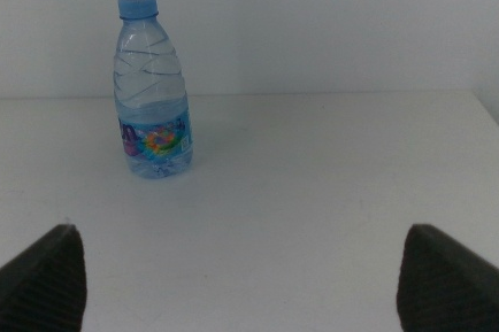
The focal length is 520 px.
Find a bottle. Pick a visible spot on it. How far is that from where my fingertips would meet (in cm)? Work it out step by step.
Where the fingertips would meet: pixel (239, 268), depth ≈ 11.9 cm
Bottle: pixel (152, 106), depth ≈ 45.2 cm
Ahead = object depth - fingertip depth = 45.2 - 11.9 = 33.3 cm
Right of the fingertips ≈ -5.5 cm
Down from the fingertips ≈ -5.1 cm
Total distance = √(ahead² + right² + down²) = √(33.3² + (-5.5)² + (-5.1)²) = 34.1 cm
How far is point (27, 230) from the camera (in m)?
0.427
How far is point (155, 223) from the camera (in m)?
0.425
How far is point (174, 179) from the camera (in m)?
0.486
